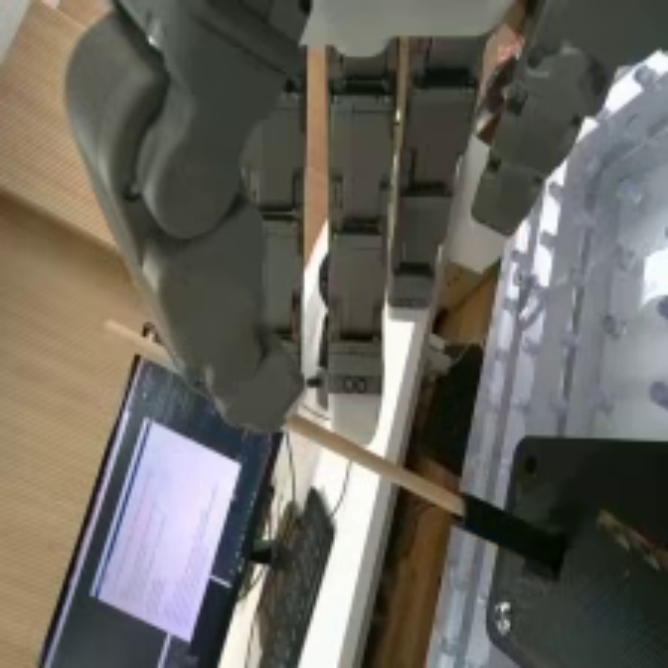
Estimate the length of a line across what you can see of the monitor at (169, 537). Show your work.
Physical size ≈ 32.2 cm
Opposite edges: (87, 511), (246, 562)
Size in pixels = √((246 − 87)² + (562 − 511)²) = 167 px
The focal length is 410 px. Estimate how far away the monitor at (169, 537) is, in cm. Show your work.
Depth = focal length × physical size ÷ size in pixels = 410 × 32.2 ÷ 167 = 79.1 cm
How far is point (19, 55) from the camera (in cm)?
222.5
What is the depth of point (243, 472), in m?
0.822
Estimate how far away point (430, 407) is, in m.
0.981
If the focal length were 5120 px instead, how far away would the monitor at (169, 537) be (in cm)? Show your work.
Depth = focal length × physical size ÷ size in pixels = 5120 × 32.2 ÷ 167 = 987.2 cm
